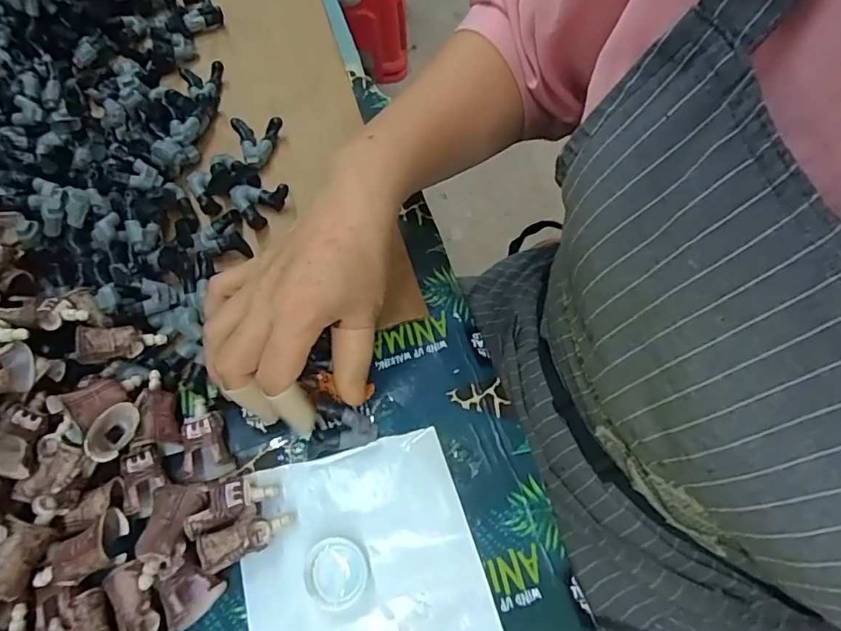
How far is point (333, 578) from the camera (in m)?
0.269
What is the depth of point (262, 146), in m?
0.398
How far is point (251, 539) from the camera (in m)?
0.268
